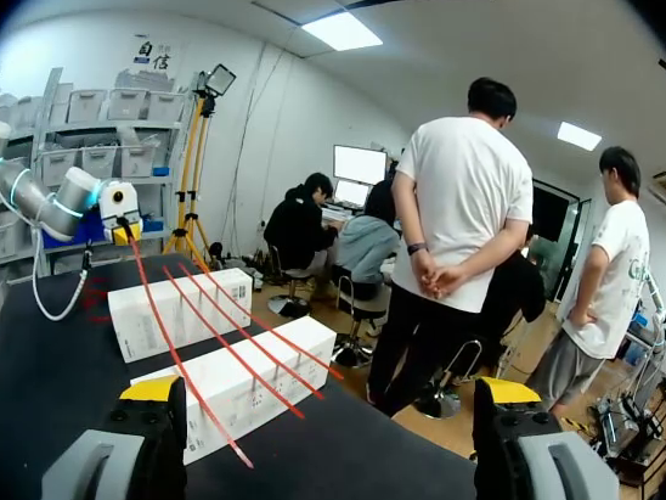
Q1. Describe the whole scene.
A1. This is an indoor workspace with a dark table in front, where long white boxes lie beneath several red strands. A robot arm and shelves of bins are on the left. Further back, some people sit near computer monitors while two others in white T-shirts stand nearby.

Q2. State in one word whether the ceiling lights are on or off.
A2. On

Q3. More than 0.5 metres between the camera and the taped boxes at column 176, row 309?
A3. No.

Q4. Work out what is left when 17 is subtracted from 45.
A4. 28 is left

Q5. Checking: how far is the surface at column 371, row 331 from my camera right now in meters?
A5. 1.96 metres.

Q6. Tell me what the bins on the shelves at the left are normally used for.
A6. They are normally used for storing and organising items.

Q7. In this picture, how far from the camera is the surface at column 422, row 467 in meters?
A7. 0.24 metres.

Q8. The surface at column 198, row 130 or the surface at column 317, row 96: which one is farther away from the camera?
A8. The surface at column 317, row 96.

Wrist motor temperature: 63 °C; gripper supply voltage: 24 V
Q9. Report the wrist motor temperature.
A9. The wrist motor temperature is 63 °C.

